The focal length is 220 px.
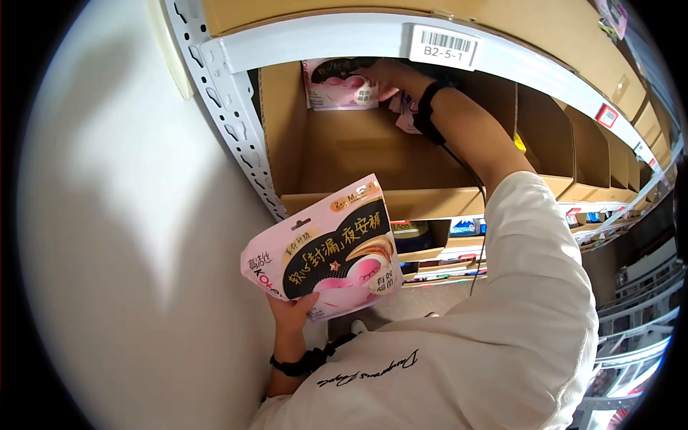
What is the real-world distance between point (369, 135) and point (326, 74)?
0.631 feet

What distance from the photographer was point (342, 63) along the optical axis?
1.456 ft

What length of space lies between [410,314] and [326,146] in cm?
140.8

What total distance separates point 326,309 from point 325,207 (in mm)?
172

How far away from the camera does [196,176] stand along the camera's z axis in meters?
0.24

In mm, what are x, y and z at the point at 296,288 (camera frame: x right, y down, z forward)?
(-79, 102, 276)

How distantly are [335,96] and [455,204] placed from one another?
409 millimetres

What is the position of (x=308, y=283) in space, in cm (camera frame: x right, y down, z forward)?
(-6.2, 9.4, 27.5)

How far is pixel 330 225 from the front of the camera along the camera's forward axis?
0.27 m

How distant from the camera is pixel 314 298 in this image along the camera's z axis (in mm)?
295

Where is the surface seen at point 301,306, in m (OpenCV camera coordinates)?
(-0.079, 0.139, 0.298)

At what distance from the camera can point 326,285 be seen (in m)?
0.28

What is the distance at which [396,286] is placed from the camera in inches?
13.87

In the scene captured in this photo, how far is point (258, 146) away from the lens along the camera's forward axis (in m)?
0.27

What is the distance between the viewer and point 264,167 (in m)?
0.32

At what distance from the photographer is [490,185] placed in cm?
24.8

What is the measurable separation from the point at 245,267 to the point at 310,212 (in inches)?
4.56
